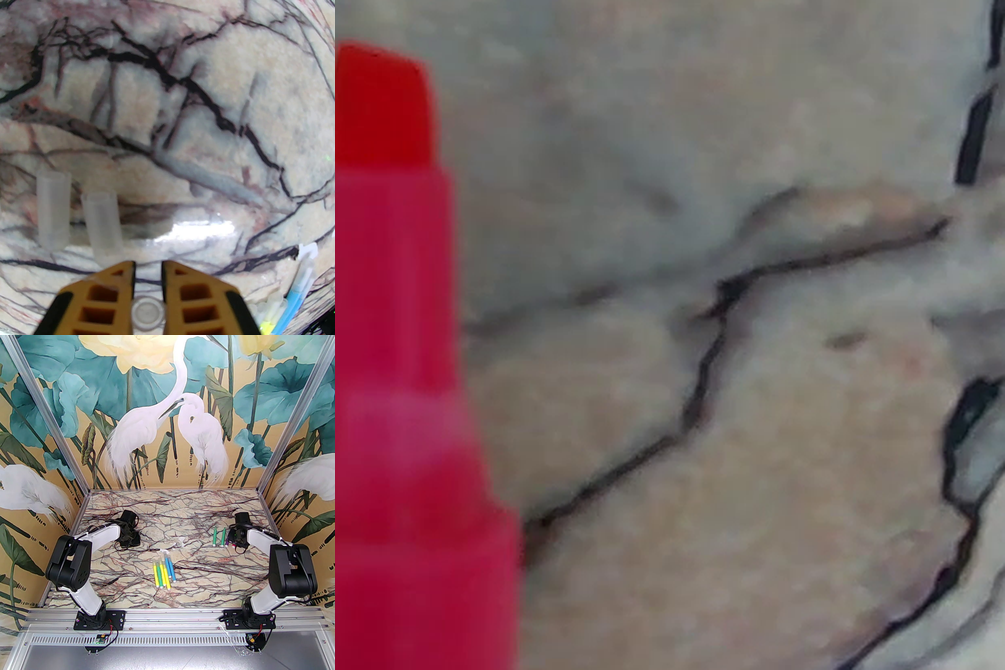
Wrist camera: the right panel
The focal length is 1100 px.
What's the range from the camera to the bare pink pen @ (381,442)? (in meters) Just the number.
0.052
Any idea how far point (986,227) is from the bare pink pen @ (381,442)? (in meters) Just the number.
0.085
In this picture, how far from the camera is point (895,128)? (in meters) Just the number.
0.116
